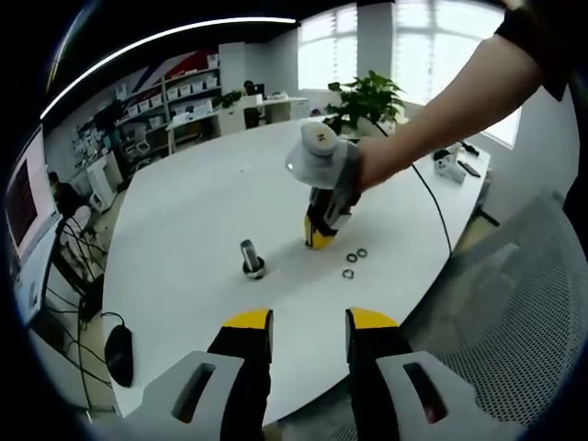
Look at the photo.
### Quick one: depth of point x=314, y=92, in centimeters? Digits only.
313.6

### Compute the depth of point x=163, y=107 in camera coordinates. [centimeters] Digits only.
296.8

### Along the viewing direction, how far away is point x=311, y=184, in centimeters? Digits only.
22.5

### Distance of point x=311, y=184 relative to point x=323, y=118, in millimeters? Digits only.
1256

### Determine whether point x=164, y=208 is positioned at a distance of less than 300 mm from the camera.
nope

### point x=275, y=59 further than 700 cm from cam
nope

